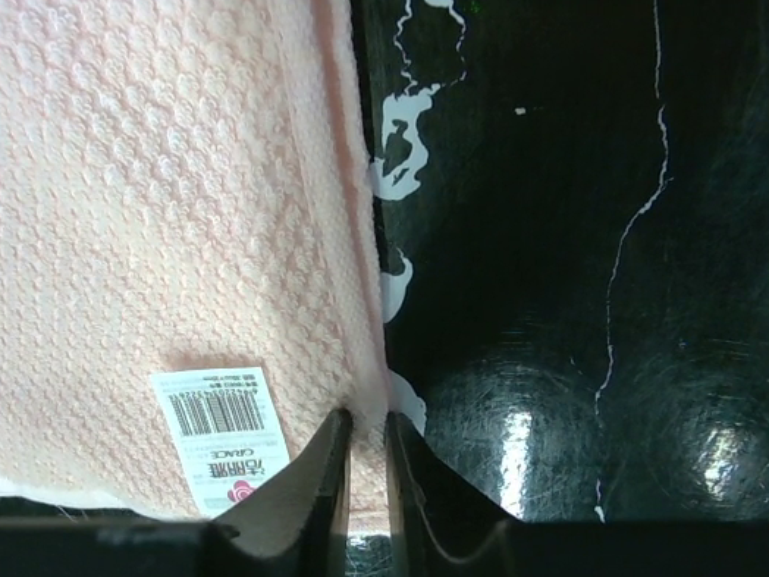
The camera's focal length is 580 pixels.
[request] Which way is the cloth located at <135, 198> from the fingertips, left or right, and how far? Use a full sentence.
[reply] Relative to the jaws, the side-to-side position of the cloth located at <135, 198> is 5.2 cm left.
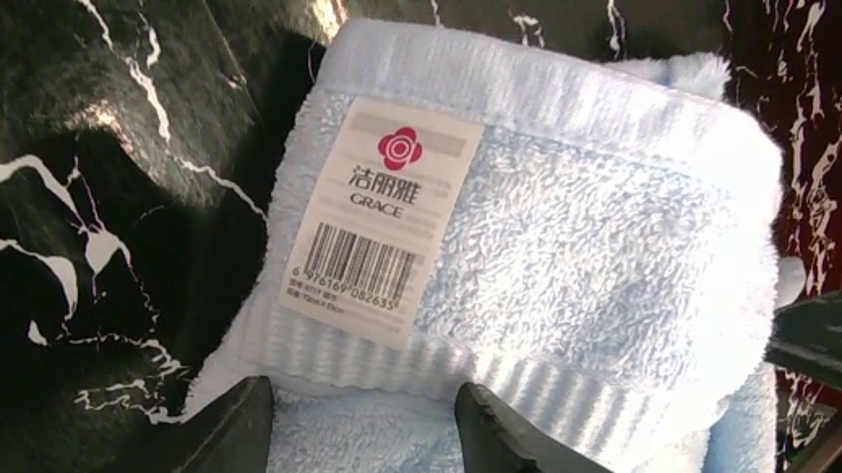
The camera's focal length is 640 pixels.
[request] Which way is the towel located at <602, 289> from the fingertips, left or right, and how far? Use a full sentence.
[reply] Relative to the jaws, the side-to-side position of the towel located at <602, 289> is 5.2 cm right.
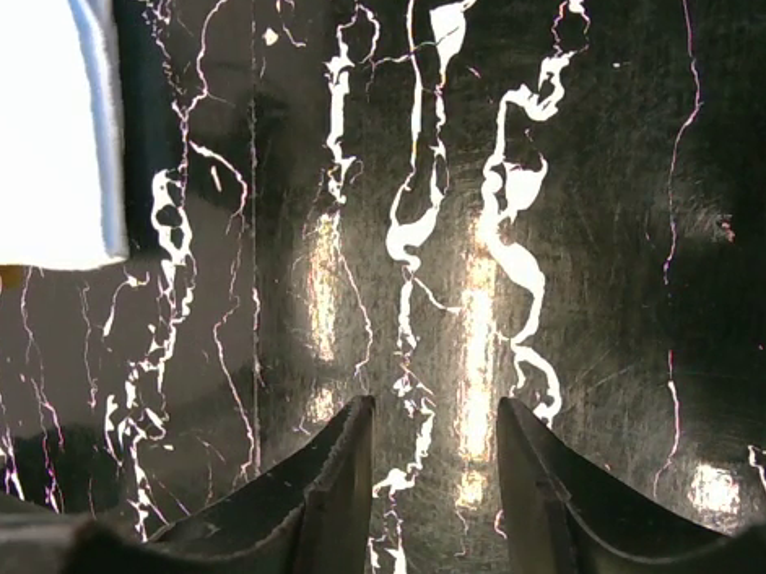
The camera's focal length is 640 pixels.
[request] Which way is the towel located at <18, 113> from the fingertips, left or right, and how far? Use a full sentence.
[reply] Relative to the jaws, the side-to-side position of the towel located at <18, 113> is 21.0 cm left.
